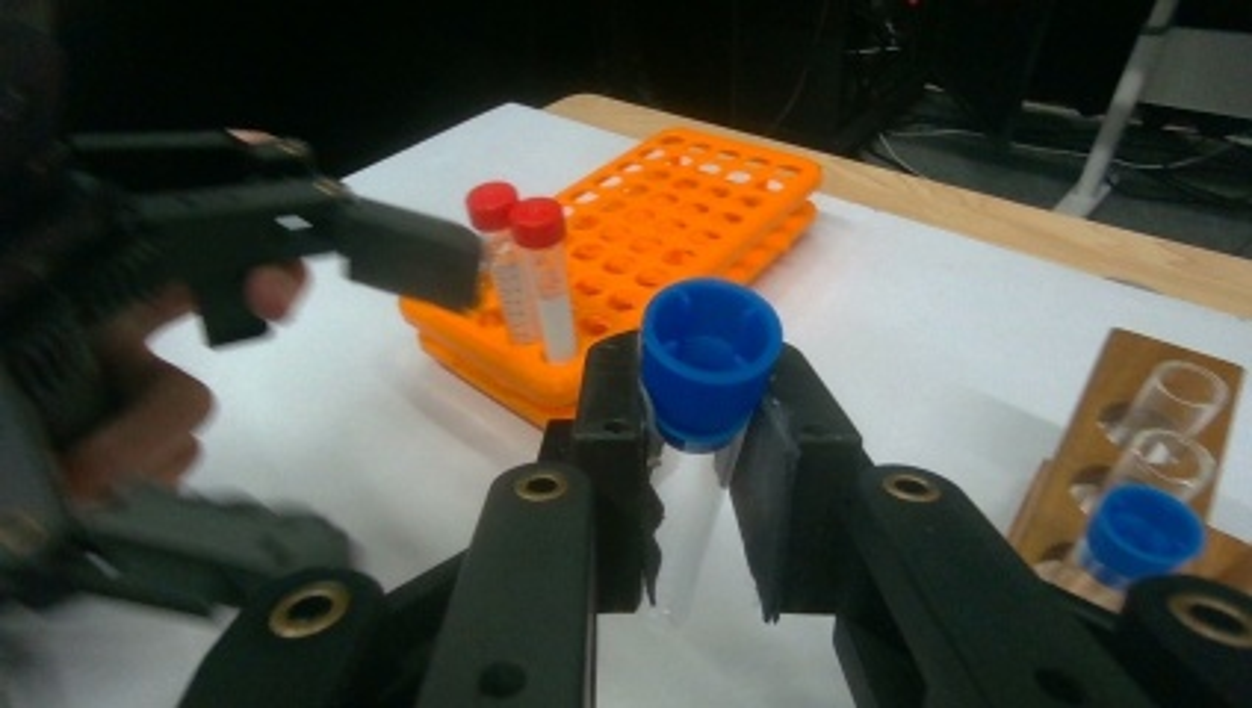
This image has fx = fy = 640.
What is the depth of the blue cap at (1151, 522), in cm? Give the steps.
Real size ≈ 1.9 cm
Endpoints: (1124, 577), (1166, 492)
Apparent size = √((1166 - 1124)² + (577 - 492)²) = 95 px
Distance from the camera = focal length × real size / apparent size = 640 × 1.9 / 95 = 12.8 cm
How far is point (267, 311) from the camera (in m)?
0.17
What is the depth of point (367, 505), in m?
0.29
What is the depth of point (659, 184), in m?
0.40
